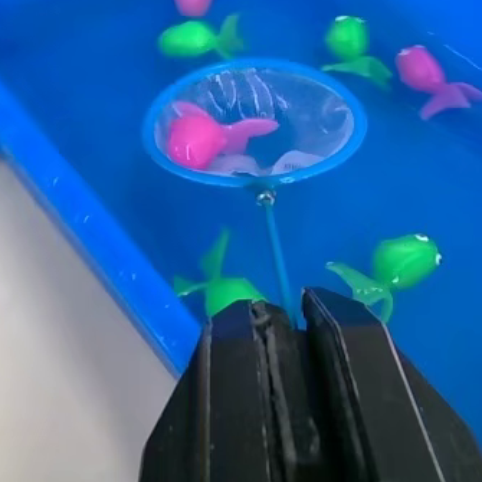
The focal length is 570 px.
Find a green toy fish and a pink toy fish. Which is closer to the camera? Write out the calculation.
Green toy fish: at (407, 259), depth ≈ 19.1 cm
Pink toy fish: at (420, 69), depth ≈ 23.0 cm
Comparison: 19.1 < 23.0
Answer: green toy fish
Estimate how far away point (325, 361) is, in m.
0.07
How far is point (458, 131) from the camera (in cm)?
22.6
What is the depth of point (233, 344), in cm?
7.0
